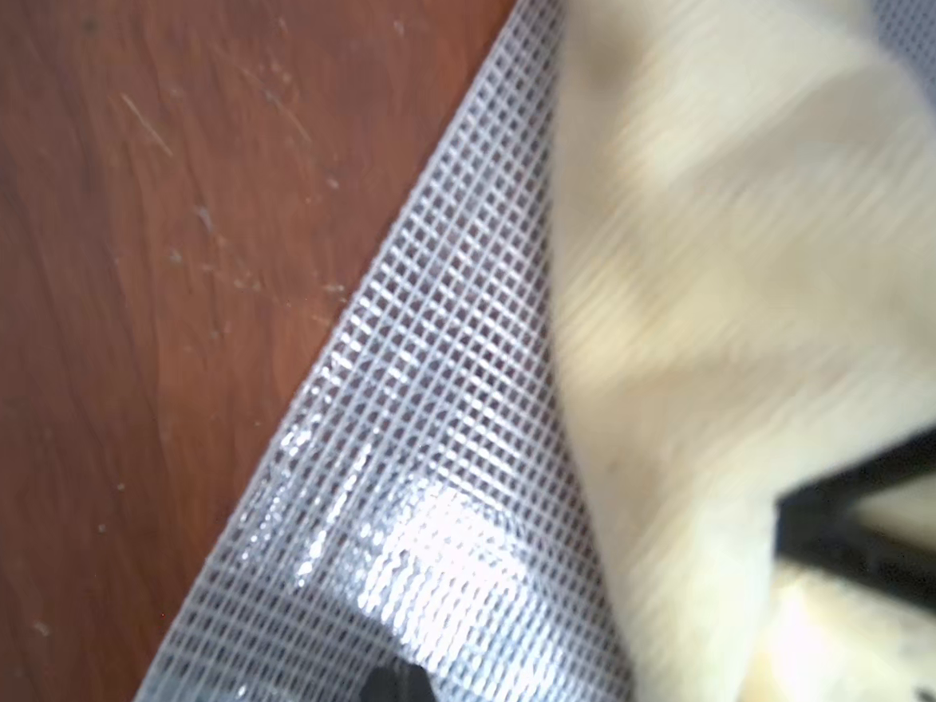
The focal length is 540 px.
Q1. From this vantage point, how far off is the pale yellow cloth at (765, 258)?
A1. 81 mm

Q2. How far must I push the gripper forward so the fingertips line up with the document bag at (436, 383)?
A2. 24 mm

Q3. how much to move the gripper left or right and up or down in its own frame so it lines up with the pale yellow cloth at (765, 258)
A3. right by 54 mm / up by 66 mm

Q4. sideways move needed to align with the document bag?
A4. right by 6 mm

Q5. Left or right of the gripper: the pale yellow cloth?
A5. right

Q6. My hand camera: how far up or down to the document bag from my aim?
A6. up by 42 mm

